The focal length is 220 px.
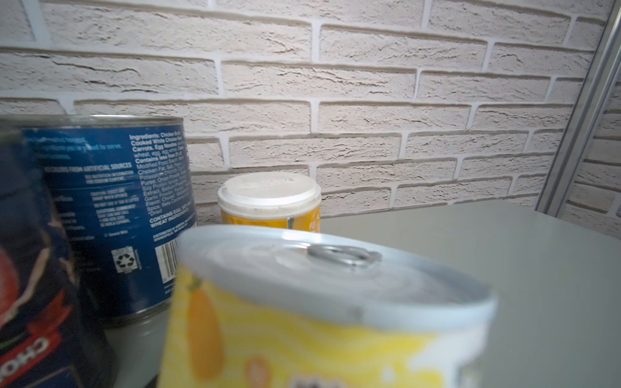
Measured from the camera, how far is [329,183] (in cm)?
39.2

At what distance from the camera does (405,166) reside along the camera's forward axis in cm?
41.8

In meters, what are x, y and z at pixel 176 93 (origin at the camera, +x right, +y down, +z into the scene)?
(-0.171, -0.135, 0.289)

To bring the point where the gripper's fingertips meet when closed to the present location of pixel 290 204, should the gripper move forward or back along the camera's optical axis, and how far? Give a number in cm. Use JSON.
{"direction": "forward", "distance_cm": 2.9}

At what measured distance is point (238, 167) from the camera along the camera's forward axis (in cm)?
34.3

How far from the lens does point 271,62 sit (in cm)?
30.3

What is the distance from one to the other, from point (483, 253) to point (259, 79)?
0.327 meters

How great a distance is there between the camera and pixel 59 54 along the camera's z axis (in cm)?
25.0

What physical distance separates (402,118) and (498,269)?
0.275 metres

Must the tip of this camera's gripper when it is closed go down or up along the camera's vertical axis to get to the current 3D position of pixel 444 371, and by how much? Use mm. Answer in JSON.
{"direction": "down", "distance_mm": 24}

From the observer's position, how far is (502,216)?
277mm

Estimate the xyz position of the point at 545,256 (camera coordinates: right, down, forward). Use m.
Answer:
(0.221, 0.047, 0.200)

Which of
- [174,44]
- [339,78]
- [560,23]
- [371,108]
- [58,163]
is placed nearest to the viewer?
[58,163]

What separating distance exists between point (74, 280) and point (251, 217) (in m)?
0.074

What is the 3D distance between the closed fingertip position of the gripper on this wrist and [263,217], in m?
0.055

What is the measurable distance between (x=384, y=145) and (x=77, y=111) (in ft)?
1.453

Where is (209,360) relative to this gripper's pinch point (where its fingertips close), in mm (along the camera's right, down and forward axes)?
(-27, -7, -29)

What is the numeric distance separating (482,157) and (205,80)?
1.760ft

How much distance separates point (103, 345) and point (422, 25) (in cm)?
48.2

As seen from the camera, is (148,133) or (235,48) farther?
(235,48)

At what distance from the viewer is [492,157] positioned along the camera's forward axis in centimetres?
46.5

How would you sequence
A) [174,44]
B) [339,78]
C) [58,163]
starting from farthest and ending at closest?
[339,78] > [174,44] > [58,163]

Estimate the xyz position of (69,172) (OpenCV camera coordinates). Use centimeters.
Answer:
(-11.0, -1.3, 10.2)

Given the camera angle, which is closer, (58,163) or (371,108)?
(58,163)

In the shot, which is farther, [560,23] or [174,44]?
[560,23]

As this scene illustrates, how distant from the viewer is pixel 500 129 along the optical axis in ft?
1.455

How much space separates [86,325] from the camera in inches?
3.57
